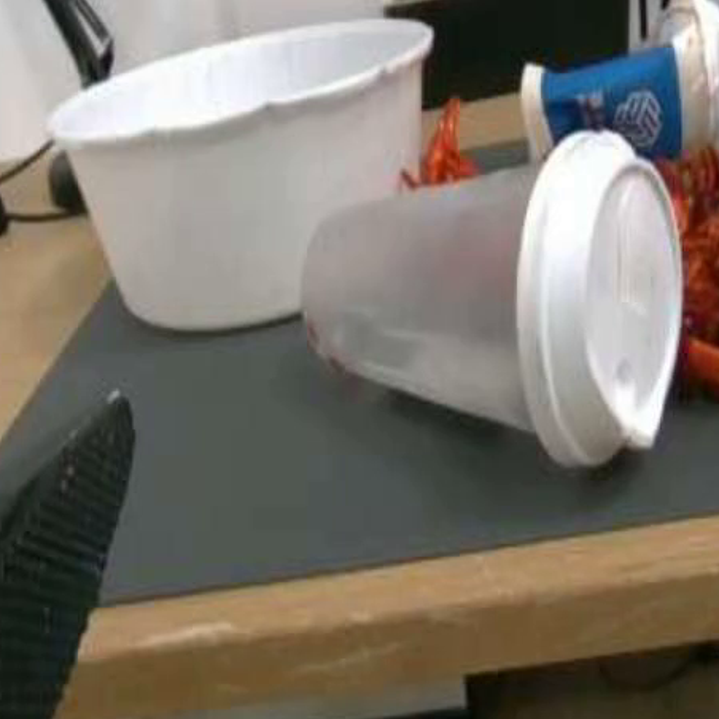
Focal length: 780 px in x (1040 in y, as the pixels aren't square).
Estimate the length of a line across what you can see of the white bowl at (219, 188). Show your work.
Physical size ≈ 18.1 cm
Opposite edges: (93, 220), (418, 138)
Size in pixels = √((418 - 93)² + (220 - 138)²) = 335 px
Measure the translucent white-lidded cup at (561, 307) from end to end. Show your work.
Physical size ≈ 13.2 cm
Opposite edges: (359, 374), (680, 268)
Size in pixels = √((680 - 359)² + (374 - 268)²) = 338 px
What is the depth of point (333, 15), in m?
0.781
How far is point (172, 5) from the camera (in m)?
0.802
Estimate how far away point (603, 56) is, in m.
0.721
